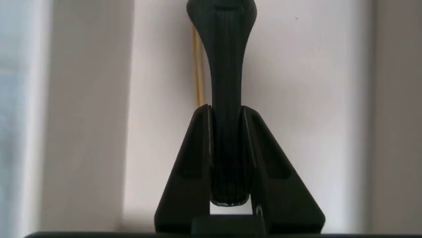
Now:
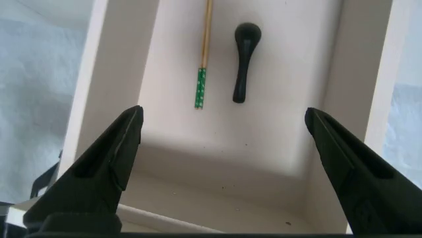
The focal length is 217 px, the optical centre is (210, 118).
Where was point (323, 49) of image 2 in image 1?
[357, 71]
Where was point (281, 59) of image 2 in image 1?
[302, 91]
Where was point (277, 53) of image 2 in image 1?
[294, 84]
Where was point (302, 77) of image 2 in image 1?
[335, 111]
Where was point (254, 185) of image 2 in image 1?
out of view
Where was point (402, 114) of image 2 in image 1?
out of view
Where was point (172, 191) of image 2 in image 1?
out of view
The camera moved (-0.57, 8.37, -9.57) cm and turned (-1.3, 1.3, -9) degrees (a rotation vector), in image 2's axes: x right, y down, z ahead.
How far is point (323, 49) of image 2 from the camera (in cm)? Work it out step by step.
In image 1: (357, 71)
Lens distortion: small
Corrected for the turn = (357, 71) rotated by (1.3, -1.3, 9) degrees = (356, 90)
Shift in y = 90 - 49 = 41 px
Pixels from centre = 90 - 118 = -28 px
Depth = (focal length · move down - pixels from centre · move ahead) / shift = (217 · 8.37 - (-28) · (-9.57)) / 41 = (1816.29 - 267.96) / 41 = 1548.33 / 41 = 37.8 cm
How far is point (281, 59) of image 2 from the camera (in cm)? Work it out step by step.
In image 1: (302, 91)
Lens distortion: small
Corrected for the turn = (302, 91) rotated by (1.3, -1.3, 9) degrees = (300, 101)
Shift in y = 101 - 59 = 42 px
Pixels from centre = 101 - 118 = -17 px
Depth = (focal length · move down - pixels from centre · move ahead) / shift = (217 · 8.37 - (-17) · (-9.57)) / 42 = (1816.29 - 162.69) / 42 = 1653.6 / 42 = 39.4 cm
